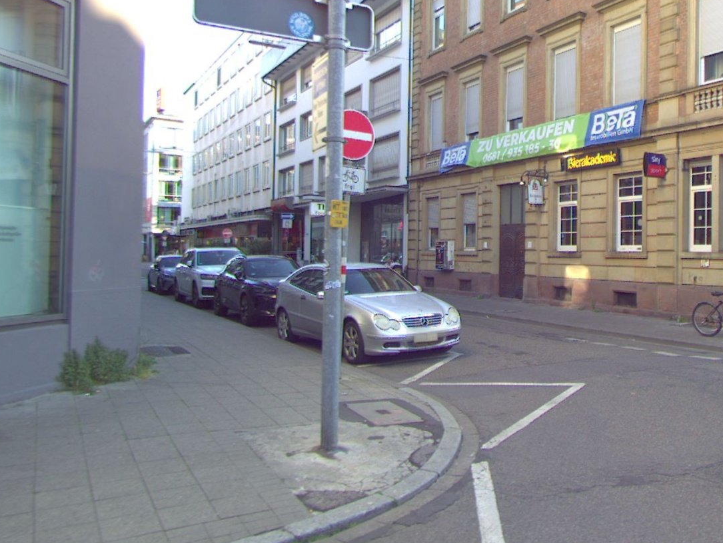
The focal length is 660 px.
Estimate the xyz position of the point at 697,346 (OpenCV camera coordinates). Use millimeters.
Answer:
(5815, 1275, 10727)

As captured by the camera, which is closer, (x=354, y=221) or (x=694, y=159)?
(x=694, y=159)

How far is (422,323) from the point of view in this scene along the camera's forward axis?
9.63 metres

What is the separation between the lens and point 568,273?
18.3 m

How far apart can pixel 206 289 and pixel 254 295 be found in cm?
525

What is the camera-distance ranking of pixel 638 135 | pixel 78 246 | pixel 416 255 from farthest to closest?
pixel 416 255, pixel 638 135, pixel 78 246

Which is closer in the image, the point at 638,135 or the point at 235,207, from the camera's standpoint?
the point at 638,135

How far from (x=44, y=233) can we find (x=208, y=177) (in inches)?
2131

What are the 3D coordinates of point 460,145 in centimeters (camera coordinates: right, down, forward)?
(355, -432, 2308)

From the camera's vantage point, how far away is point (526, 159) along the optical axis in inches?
777

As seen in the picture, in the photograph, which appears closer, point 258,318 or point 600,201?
point 258,318

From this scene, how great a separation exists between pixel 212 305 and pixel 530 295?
9085 millimetres

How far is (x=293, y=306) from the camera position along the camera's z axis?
38.5 ft

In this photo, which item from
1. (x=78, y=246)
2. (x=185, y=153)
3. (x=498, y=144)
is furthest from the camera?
(x=185, y=153)

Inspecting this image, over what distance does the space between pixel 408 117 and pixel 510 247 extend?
8.37 metres

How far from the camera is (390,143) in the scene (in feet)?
94.9

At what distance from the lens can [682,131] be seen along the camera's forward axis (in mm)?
14511

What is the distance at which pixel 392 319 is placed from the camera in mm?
9656

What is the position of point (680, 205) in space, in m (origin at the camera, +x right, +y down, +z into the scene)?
(7.58, -1.50, 14.68)

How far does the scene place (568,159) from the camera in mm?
17956

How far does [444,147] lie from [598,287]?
9275 millimetres

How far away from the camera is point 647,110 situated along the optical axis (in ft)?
50.7

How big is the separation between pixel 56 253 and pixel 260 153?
39932 mm
